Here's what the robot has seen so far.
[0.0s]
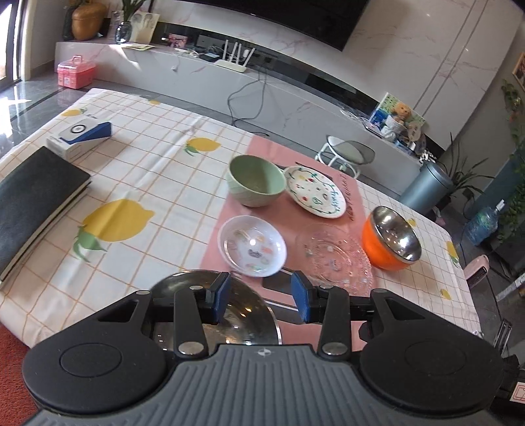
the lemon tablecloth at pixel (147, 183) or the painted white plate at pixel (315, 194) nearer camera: the lemon tablecloth
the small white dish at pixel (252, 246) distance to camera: 343 millimeters
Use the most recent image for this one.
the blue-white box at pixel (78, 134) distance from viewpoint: 322 millimeters
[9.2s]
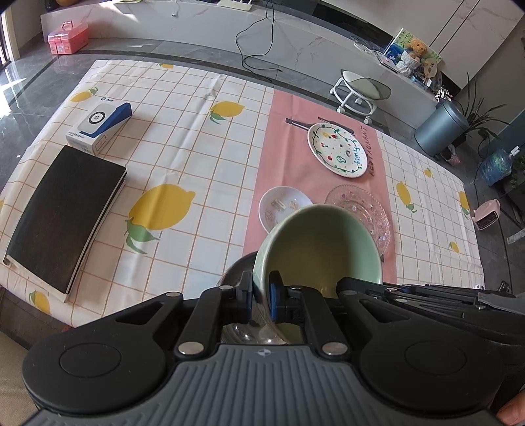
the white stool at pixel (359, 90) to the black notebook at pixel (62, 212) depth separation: 875 millimeters
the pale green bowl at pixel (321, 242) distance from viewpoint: 179 millimeters
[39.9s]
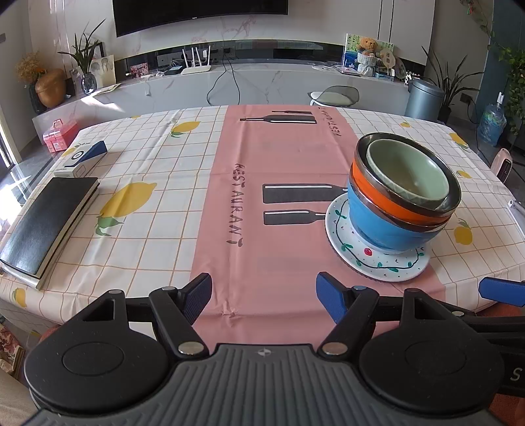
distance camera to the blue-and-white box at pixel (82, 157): 393 millimeters
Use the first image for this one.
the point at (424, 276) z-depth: 465 millimeters
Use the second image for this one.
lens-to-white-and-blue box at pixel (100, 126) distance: 331 millimeters
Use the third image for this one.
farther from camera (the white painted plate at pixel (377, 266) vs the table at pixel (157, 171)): the table
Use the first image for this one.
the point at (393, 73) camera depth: 1310 millimeters
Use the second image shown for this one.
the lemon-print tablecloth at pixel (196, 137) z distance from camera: 412 millimeters
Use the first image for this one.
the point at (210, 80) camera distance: 1340 millimeters
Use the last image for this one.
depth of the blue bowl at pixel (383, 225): 212 millimeters
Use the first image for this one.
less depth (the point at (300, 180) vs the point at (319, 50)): the point at (300, 180)
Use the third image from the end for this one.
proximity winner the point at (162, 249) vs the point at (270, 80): the point at (162, 249)
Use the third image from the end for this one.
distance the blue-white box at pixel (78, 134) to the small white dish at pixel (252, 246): 362 millimeters
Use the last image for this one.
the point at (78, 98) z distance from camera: 1325 millimeters
